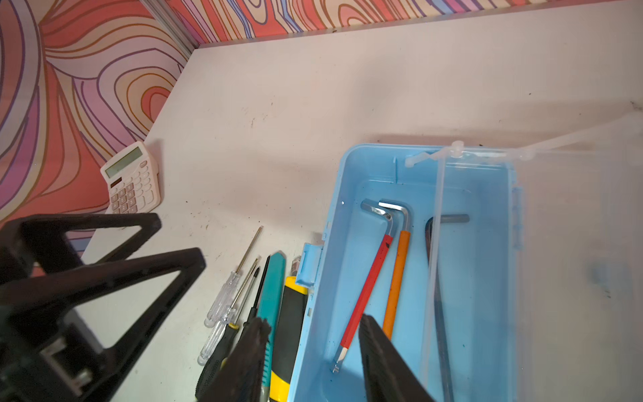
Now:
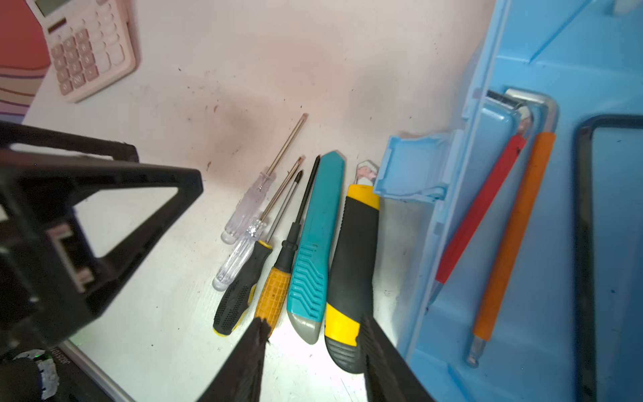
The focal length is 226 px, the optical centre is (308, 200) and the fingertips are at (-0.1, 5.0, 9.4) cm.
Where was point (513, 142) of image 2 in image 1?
[384, 239]
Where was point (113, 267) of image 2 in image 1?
[114, 361]
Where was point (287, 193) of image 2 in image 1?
[249, 285]
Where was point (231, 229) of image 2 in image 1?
[211, 315]
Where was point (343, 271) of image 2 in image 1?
[281, 343]
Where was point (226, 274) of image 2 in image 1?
[206, 351]
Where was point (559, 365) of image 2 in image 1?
out of view
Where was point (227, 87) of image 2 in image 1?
[214, 211]
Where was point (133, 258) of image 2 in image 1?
[135, 346]
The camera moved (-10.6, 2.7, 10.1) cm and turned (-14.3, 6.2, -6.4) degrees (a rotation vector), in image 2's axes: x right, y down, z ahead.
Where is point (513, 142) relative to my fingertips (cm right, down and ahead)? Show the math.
In image 1: (384, 239)
Lens distortion: small
Corrected for the turn = (384, 239) rotated by (14.3, -6.2, 6.4) degrees = (355, 188)
Disparity in x = 355 − 513 = -158 px
Pixels from centre = 355 − 308 = 47 px
Depth = (focal length × move right − pixels from centre × move ahead) ÷ disparity = (226 × (-10.6) − 47 × 10.1) ÷ (-158) = (-2395.6 − 474.7) ÷ (-158) = -2870.3 ÷ (-158) = 18.2 cm
Right of the camera ≈ 16.6 cm
Down from the camera ≈ -4.4 cm
From the fingertips = (right, down, depth) − fingertips = (16.6, -4.4, 18.2) − (-0.1, 5.0, 9.4) = (16.7, -9.4, 8.8) cm
Is that point where the fingertips would close? no
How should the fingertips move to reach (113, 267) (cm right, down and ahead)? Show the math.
In image 1: (114, 361)
Lens distortion: small, but non-square pixels can throw off triangulation
Depth by eye ≈ 10.4 cm
Right of the camera ≈ -9.0 cm
Down from the camera ≈ 2.9 cm
From the fingertips = (right, down, depth) − fingertips = (-9.0, 2.9, 10.4) − (-0.1, 5.0, 9.4) = (-8.9, -2.1, 1.0) cm
Is that point where the fingertips would close? no
